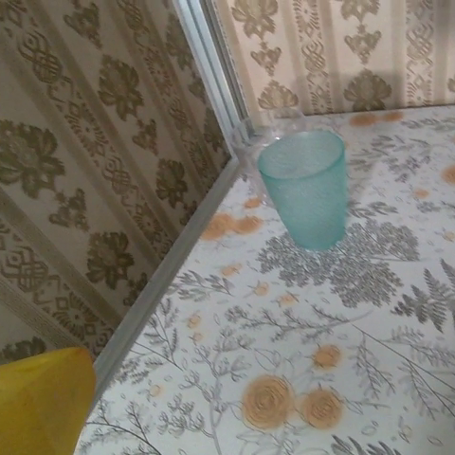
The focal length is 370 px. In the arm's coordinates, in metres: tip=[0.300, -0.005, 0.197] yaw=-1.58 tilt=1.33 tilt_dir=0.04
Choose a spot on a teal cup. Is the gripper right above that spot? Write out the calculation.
Teal cup: pixel (306, 186)
Where the gripper would land: below the image
Error right in the image ≈ 0.009 m
Error up in the image ≈ 0.202 m
Image right, in the arm's axes = (cos(yaw), sin(yaw)) = (cos(-1.58), sin(-1.58)) = (-0.009, -1.000)
Image up, in the arm's axes = (-sin(yaw), cos(yaw)) = (1.000, -0.009)
Move = error right · image right + error up · image up = 0.009 · (-0.009, -1.000) + 0.202 · (1.000, -0.009) = (0.202, -0.011) m
New position = tip + move = (0.300, -0.005) + (0.202, -0.011) = (0.502, -0.016) m
Length of the move = √(0.202² + (-0.011)²) = 0.202 m
Lined up (within 0.02 m)? 0.202 ≥ 0.02, so no
